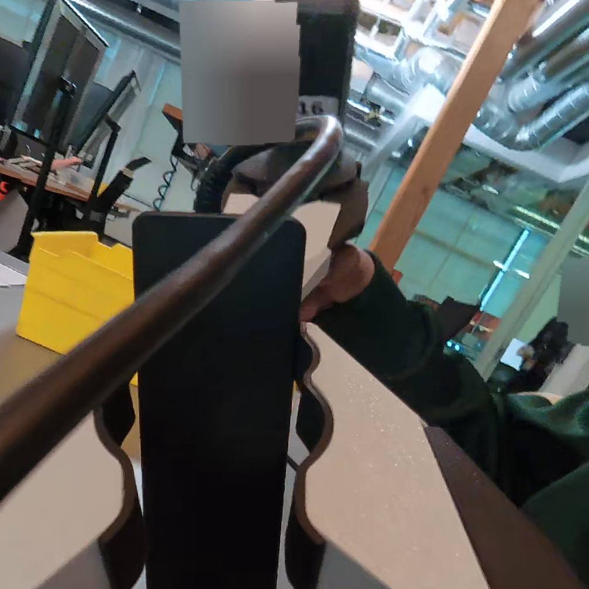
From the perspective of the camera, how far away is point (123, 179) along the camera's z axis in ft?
12.647

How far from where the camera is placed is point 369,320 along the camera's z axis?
36.8cm

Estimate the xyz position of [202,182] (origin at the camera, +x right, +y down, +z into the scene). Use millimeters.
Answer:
(-55, -59, 271)

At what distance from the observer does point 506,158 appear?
4.453m

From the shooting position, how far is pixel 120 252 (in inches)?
24.20

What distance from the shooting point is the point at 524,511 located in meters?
0.348

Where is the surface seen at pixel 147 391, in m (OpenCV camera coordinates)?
(-0.043, 0.029, 0.128)

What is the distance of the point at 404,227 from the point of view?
303.8 centimetres

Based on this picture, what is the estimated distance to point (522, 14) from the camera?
9.796ft

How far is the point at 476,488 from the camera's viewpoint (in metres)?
0.081

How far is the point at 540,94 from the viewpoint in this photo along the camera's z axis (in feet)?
12.262
